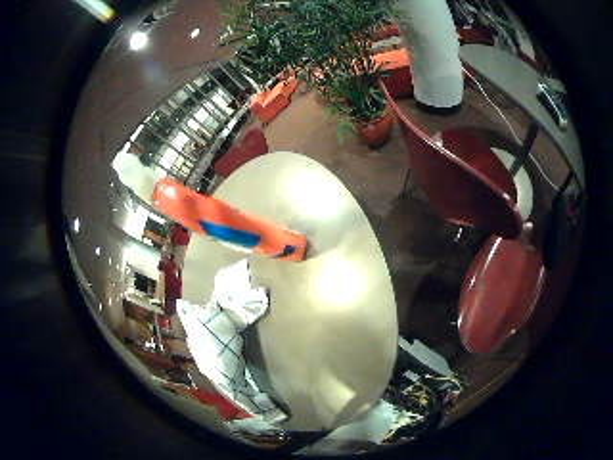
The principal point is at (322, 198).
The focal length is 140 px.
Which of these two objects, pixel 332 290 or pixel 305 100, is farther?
pixel 305 100

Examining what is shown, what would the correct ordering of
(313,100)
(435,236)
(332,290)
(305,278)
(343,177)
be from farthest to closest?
(313,100) → (343,177) → (435,236) → (305,278) → (332,290)

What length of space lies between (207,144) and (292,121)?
3.560 meters

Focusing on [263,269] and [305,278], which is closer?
[305,278]

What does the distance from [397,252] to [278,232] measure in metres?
0.930

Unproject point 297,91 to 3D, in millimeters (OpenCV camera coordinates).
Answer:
(-1007, -3488, 4196)

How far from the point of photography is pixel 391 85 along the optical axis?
5.106 ft

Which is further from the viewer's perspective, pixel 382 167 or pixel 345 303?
pixel 382 167

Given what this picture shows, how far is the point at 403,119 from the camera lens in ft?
0.877

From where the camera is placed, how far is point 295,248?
199mm

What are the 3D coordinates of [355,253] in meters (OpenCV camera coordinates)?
(0.040, 0.088, 0.195)

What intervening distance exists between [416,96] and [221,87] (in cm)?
670.8

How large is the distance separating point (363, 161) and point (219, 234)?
4.566ft

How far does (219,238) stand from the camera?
12.0cm

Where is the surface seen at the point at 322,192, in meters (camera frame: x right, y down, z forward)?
(-0.009, -0.001, 0.277)

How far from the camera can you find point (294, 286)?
211 mm

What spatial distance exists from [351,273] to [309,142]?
2.082 meters

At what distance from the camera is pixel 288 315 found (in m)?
0.188

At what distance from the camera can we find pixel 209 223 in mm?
111

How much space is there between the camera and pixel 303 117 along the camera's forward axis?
2670mm

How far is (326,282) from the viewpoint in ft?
0.631

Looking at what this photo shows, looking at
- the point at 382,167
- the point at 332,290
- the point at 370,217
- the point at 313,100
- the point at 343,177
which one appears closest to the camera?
the point at 332,290

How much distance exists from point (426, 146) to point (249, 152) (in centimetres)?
94.2
